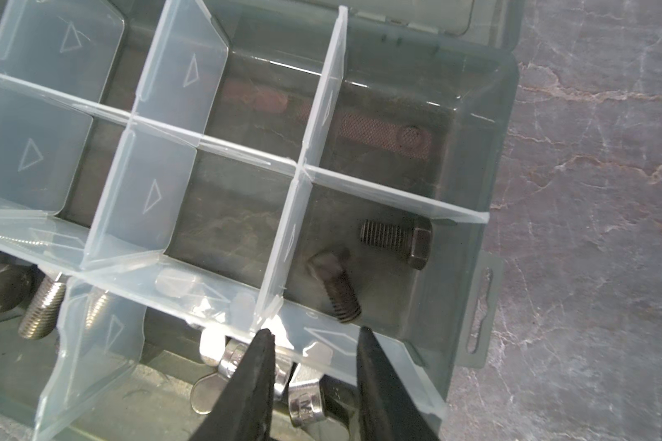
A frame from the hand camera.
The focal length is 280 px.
jaw tip to the black screw at pixel (326, 263) distance (centimetres) = 6
